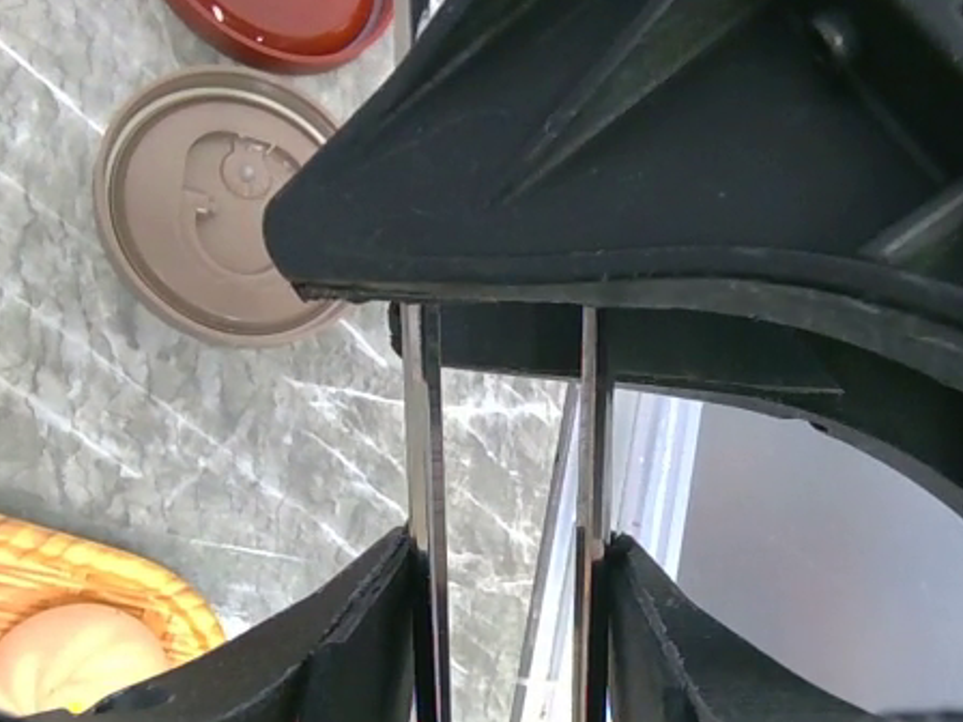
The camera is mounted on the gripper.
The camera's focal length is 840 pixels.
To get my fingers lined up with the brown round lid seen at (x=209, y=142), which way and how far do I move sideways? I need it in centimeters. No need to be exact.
left by 14 centimeters
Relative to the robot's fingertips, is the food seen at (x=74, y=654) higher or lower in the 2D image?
lower
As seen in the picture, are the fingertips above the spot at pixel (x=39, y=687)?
yes
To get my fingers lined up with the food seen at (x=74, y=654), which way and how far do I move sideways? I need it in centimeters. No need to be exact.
left by 15 centimeters
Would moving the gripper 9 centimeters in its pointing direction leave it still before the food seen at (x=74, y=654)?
no
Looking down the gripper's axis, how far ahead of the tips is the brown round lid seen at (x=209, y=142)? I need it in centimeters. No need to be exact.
24 centimeters
